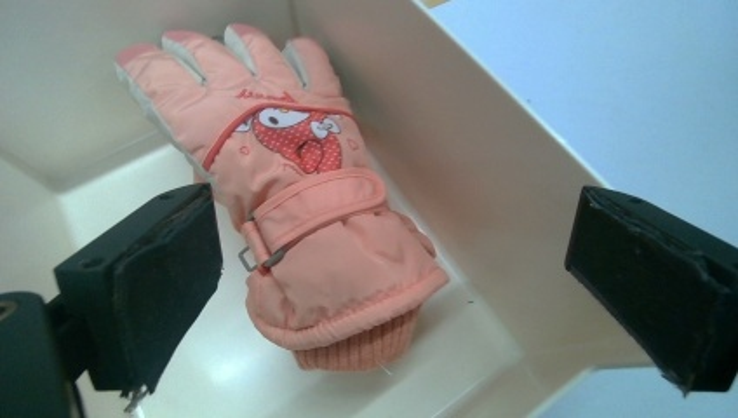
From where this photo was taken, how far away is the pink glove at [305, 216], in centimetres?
Approx. 15.9 centimetres.
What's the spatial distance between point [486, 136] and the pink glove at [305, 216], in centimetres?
Approx. 8.4 centimetres.
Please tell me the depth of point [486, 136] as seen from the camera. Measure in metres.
Approx. 0.160 metres.
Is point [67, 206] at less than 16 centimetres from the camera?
No.
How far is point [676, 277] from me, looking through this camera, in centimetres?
Approx. 6.6 centimetres.
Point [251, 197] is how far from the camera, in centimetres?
Approx. 16.5 centimetres.
